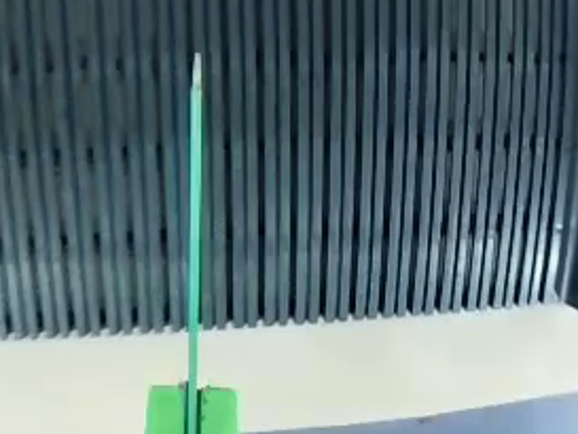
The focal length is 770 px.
[request] Give me the depth of the spot at (549,189). Say it as you would aloud.
[reply] Fifteen inches
[request] For my depth test, please say which of the spot at (551,337) and the spot at (513,420) is the farther object.
[reply] The spot at (513,420)
[request] Tell me the distance between the spot at (549,189) and the spot at (261,276). Say it as you would aloud.
[reply] Six inches
[request] what is distance of the spot at (261,276) to the camera
Say it as you would aloud.
[reply] Fifteen inches
